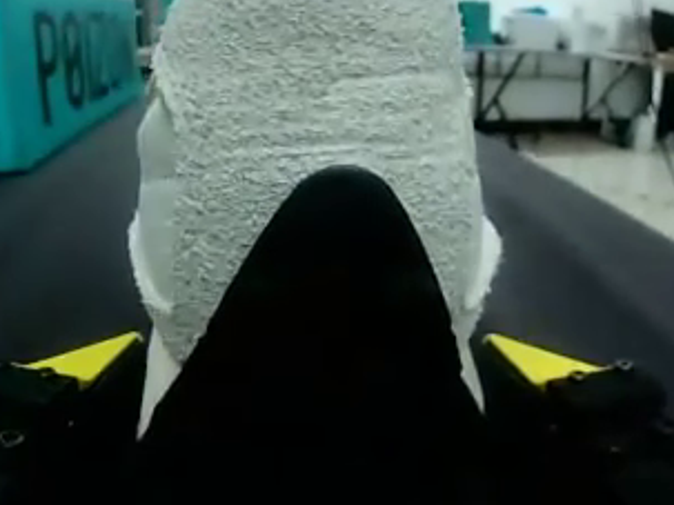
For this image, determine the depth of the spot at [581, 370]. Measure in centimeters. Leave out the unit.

8.1

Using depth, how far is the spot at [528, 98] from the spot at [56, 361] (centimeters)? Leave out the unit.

378.2

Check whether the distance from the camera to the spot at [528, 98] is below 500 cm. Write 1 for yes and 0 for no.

1

